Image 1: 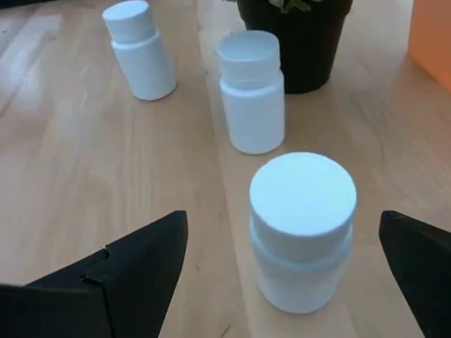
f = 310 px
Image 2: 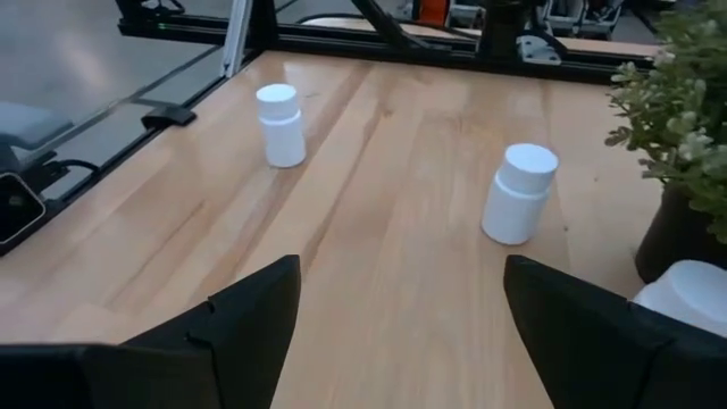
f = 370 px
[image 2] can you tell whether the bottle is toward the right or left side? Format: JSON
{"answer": "right"}
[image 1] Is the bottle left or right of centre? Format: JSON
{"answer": "left"}
